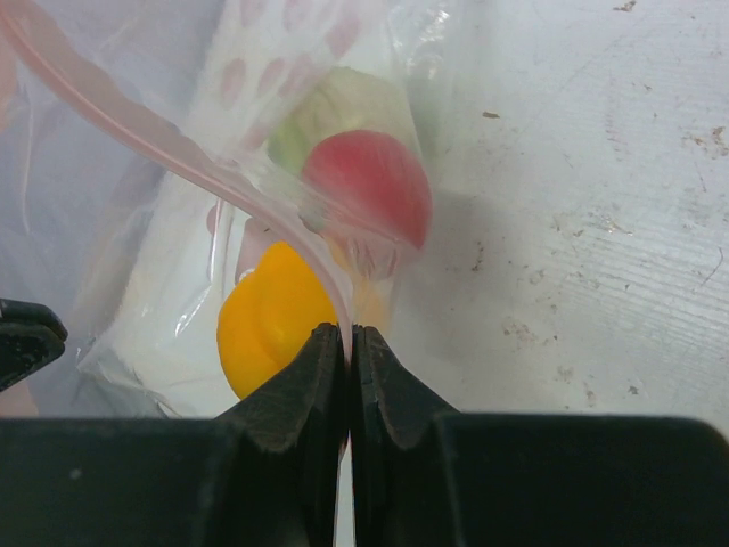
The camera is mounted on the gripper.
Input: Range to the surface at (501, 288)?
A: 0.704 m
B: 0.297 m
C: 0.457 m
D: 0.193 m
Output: B
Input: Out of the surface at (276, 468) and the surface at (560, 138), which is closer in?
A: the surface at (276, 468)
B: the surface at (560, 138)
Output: A
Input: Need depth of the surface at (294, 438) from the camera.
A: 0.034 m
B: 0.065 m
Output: B
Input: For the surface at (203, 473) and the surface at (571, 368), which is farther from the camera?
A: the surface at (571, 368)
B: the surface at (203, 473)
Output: A
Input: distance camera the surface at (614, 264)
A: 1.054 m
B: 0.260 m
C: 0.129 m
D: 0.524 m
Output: B
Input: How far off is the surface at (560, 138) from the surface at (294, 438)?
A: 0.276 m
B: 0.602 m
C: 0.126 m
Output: A
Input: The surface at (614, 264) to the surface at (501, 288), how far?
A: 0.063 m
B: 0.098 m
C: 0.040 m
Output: A
